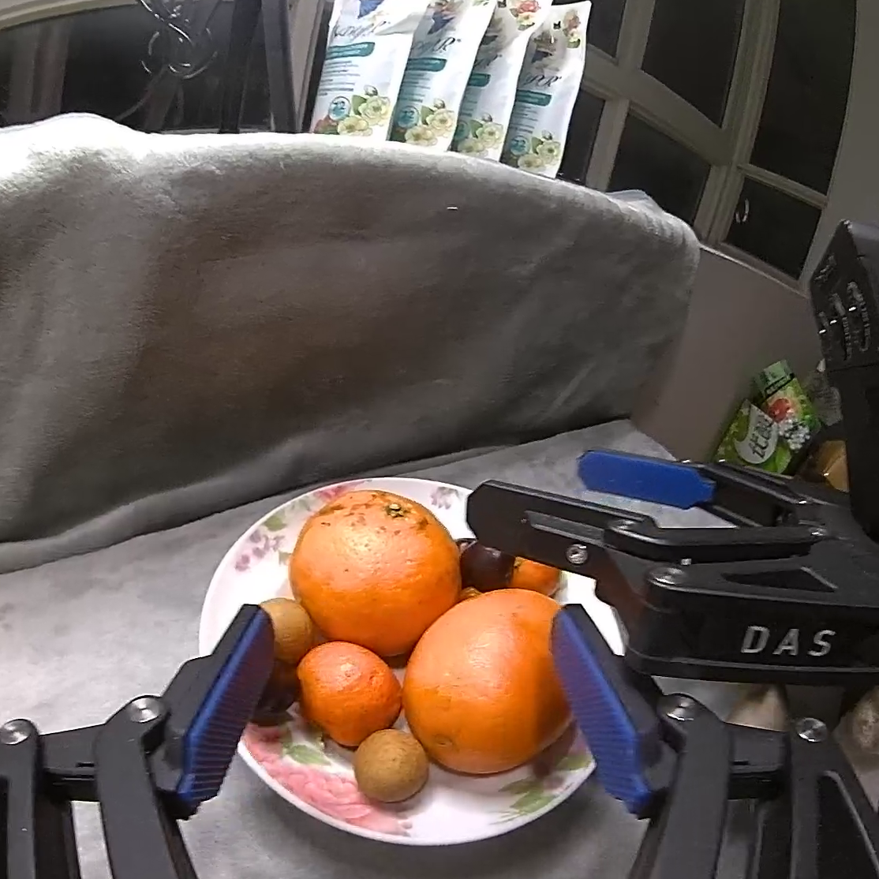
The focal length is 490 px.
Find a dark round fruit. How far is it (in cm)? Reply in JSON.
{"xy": [485, 566], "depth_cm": 19.4}
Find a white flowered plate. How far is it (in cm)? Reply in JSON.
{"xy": [301, 766], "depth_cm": 14.4}
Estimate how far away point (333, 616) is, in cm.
17.7
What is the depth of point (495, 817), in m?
0.136
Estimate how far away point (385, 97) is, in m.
0.302
